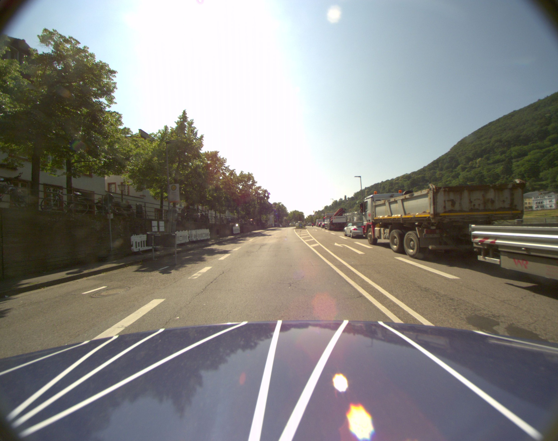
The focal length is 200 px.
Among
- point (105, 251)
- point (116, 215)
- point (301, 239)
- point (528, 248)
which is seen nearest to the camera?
point (528, 248)

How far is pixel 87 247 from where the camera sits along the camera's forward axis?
8386 mm

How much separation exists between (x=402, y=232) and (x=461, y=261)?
238 centimetres

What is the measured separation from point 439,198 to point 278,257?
21.4ft

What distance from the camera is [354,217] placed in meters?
45.7

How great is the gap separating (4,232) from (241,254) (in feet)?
26.4

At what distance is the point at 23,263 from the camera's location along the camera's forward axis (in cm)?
644

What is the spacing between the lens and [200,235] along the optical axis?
16.6 m

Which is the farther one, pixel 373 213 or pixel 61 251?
pixel 373 213

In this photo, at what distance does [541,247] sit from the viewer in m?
3.56

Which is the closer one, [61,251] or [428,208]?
[428,208]

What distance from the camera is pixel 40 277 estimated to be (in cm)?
677

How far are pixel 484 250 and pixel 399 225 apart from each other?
164 inches

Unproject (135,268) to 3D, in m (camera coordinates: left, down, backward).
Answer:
(6.14, 1.93, -8.30)

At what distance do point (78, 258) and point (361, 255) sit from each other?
12282mm

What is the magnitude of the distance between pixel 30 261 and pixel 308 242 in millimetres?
14332

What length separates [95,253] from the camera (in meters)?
8.68

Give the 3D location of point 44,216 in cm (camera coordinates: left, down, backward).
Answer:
(844, -21, -702)

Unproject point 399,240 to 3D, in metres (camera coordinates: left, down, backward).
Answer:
(-5.23, 0.79, -8.56)

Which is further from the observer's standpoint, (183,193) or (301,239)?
(301,239)

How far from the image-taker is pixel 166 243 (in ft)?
27.3

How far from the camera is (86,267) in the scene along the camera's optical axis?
8.21 metres

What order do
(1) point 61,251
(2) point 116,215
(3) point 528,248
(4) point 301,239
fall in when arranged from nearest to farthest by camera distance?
(3) point 528,248 → (1) point 61,251 → (2) point 116,215 → (4) point 301,239
